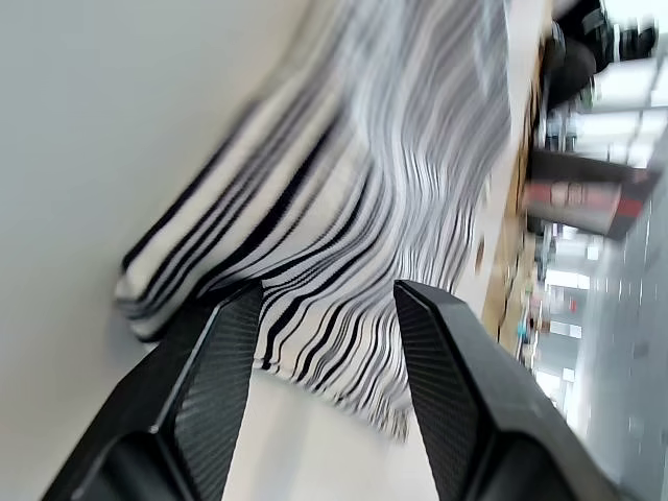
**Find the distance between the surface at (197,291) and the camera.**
7.9 cm.

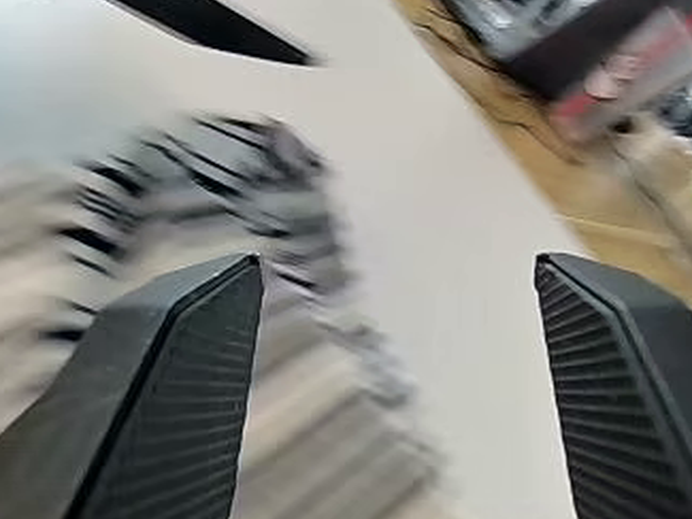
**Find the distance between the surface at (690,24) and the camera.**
67.4 cm.

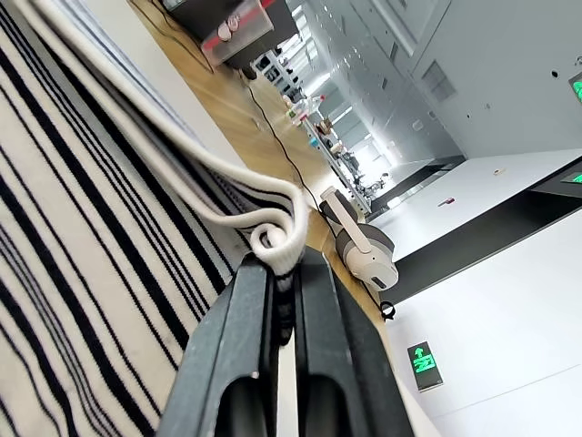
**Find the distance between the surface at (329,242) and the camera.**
61.6 cm.

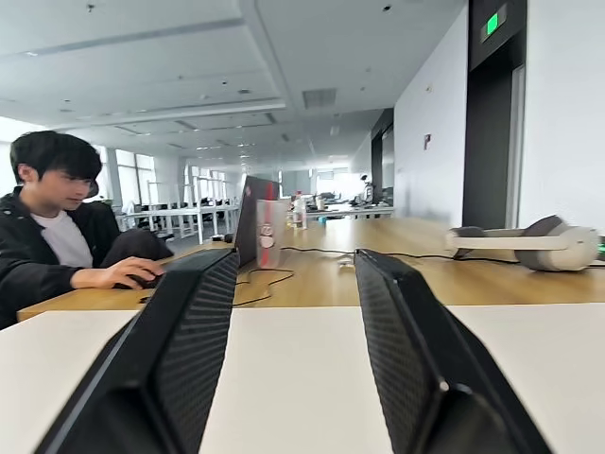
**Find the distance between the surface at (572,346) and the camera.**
30.9 cm.

